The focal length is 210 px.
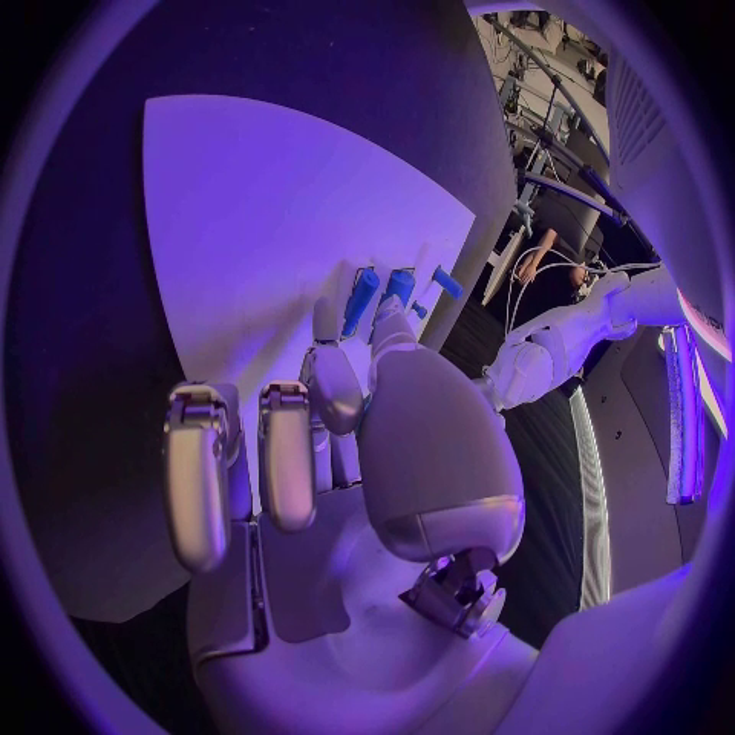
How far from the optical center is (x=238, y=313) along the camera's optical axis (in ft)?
0.329

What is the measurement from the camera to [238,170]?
0.063 m

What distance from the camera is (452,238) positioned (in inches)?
10.07

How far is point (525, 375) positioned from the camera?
0.294 metres

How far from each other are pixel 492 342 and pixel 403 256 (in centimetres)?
211.1

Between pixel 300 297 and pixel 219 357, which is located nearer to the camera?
pixel 219 357

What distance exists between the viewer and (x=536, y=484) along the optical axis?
1030 millimetres

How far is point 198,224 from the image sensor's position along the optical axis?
0.062 m

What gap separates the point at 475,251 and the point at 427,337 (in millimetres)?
203

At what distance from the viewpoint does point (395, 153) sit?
0.377 ft

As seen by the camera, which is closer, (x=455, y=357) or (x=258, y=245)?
(x=258, y=245)

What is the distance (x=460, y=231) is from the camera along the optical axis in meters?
0.268

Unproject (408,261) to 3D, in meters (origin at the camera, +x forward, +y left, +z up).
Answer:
(0.202, -0.048, 0.089)

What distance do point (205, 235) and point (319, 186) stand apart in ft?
0.203

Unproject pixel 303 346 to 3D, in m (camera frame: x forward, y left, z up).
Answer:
(0.159, 0.046, 0.013)

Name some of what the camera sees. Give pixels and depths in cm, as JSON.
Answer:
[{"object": "board", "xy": [274, 201], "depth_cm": 8.3}]

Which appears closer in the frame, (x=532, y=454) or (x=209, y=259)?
(x=209, y=259)

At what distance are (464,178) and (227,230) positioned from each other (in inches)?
10.42
